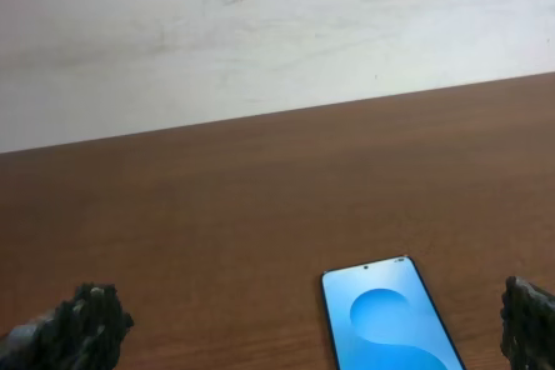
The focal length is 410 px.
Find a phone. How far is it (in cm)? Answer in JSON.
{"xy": [391, 340], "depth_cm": 26.5}
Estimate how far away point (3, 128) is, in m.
0.60
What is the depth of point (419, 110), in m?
0.57
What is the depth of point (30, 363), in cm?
6.7
